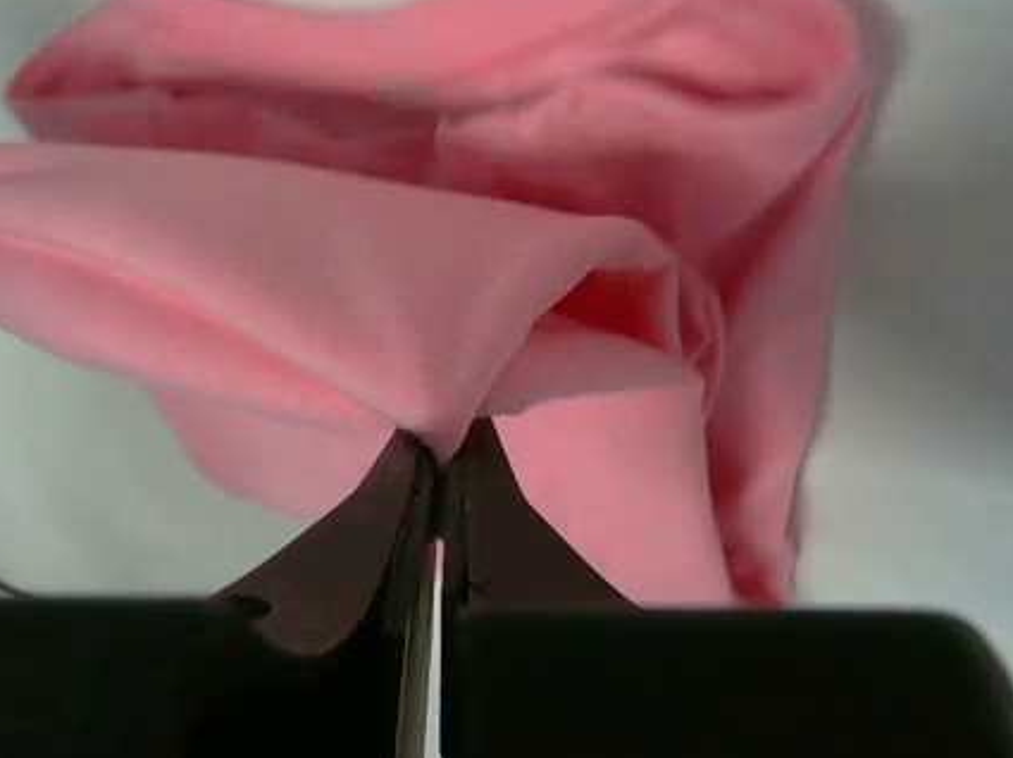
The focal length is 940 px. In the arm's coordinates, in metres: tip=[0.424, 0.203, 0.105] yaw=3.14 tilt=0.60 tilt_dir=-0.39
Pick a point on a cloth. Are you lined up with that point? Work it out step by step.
Cloth: pixel (175, 237)
Where the gripper would land, going straight down: (602, 275)
Gap right in the picture ≈ -0.066 m
Gap up in the picture ≈ 0.011 m
Picture right, in the arm's axes = (cos(yaw), sin(yaw)) = (cos(3.14), sin(3.14)) = (-1.000, 0.002)
Picture up, in the arm's axes = (-sin(yaw), cos(yaw)) = (-0.002, -1.000)
Move = gap right × picture right + gap up × picture up = -0.066 × (-1.000, 0.002) + 0.011 × (-0.002, -1.000) = (0.066, -0.011) m
Target = tip + move = (0.424, 0.203) + (0.066, -0.011) = (0.490, 0.192) m
Distance to move = √(0.066² + (-0.011)²) = 0.067 m
Lined up (within 0.02 m)? 0.067 ≥ 0.02, so no
